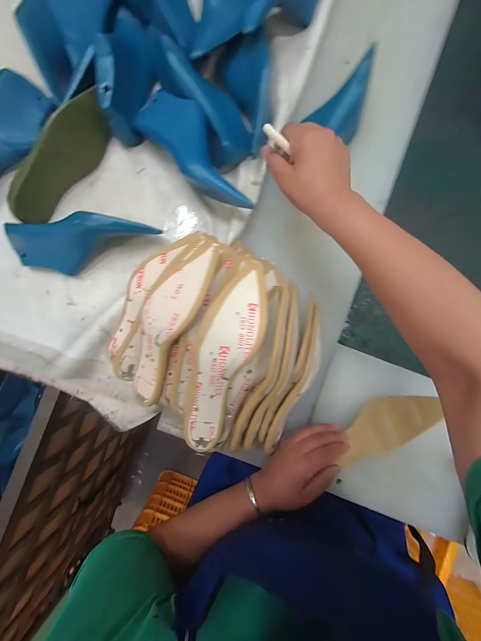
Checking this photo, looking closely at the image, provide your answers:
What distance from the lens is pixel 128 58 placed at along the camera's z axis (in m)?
0.398

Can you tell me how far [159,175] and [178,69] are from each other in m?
0.148

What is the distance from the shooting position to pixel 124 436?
2.940 feet

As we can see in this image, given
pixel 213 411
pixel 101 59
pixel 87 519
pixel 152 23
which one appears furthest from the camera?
pixel 87 519

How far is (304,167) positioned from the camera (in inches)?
9.98

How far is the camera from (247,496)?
1.147 ft

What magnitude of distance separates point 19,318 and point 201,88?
0.494m

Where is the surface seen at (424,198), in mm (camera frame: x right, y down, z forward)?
(381, -253, 471)

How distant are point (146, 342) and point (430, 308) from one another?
0.323 metres

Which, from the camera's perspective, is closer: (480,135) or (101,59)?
(101,59)

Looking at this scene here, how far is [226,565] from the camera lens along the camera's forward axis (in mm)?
212

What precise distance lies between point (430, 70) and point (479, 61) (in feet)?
0.634

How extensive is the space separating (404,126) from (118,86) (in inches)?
19.39

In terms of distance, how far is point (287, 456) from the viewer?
343 millimetres

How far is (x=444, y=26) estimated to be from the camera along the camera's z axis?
1.382 feet

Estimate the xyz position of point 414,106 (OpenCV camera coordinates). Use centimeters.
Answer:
(31.8, -39.2, 41.7)

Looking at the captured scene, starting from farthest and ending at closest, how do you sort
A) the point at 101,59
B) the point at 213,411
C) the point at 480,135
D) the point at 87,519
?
the point at 87,519 > the point at 480,135 > the point at 101,59 > the point at 213,411

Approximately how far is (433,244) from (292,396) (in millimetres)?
462

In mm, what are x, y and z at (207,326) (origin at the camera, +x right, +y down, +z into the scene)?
(-38, 7, 265)

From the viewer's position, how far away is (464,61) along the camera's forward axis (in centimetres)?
49.5

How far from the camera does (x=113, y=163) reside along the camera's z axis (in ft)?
1.373

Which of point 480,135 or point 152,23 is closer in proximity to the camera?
point 152,23

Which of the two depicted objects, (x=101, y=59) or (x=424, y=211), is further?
(x=424, y=211)
